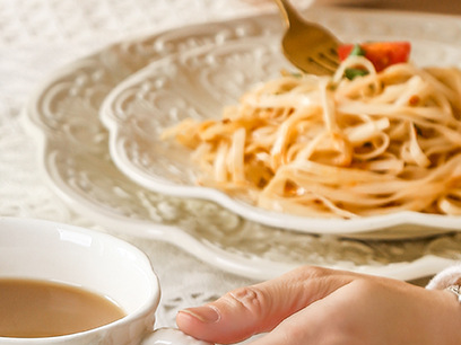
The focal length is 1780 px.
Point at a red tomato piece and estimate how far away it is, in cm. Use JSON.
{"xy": [379, 52], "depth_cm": 84.0}
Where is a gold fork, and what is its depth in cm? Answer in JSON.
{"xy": [297, 28], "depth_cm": 88.7}
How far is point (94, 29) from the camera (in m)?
1.00
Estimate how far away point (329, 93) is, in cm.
80.4
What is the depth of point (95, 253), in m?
0.60
